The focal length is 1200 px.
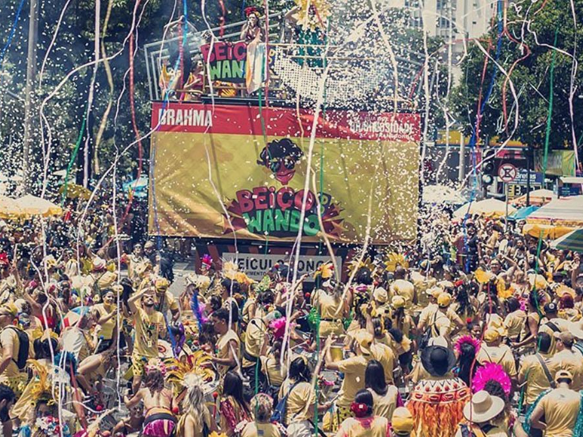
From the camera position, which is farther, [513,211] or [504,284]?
[513,211]

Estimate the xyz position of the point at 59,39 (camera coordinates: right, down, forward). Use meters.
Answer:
(-6.03, -4.66, 30.97)

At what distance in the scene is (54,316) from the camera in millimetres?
11760

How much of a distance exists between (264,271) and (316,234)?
0.94 metres

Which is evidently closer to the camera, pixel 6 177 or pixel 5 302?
pixel 5 302

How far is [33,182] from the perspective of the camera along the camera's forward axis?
28.5m

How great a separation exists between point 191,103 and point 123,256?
7.99ft

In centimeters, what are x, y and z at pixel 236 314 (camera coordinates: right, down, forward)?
(-55, 95, 1176)

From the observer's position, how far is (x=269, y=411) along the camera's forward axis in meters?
7.07

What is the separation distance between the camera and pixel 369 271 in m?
15.6

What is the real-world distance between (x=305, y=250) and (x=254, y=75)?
106 inches

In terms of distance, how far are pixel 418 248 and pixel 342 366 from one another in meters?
10.1

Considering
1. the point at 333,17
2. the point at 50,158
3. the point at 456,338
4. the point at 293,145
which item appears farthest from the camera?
the point at 50,158

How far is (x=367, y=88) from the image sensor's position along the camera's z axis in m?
17.3

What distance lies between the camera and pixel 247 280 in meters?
13.9

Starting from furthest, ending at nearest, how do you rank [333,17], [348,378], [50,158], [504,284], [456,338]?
[50,158] > [333,17] > [504,284] > [456,338] > [348,378]

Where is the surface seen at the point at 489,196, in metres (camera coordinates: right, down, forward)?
(7.83, -0.87, 47.58)

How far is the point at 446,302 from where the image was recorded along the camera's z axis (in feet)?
38.5

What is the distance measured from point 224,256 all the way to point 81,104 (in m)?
16.1

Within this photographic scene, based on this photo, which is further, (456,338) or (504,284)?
(504,284)

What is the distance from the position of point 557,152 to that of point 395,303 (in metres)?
30.0

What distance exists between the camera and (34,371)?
8468mm

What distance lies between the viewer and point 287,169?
17.3 meters
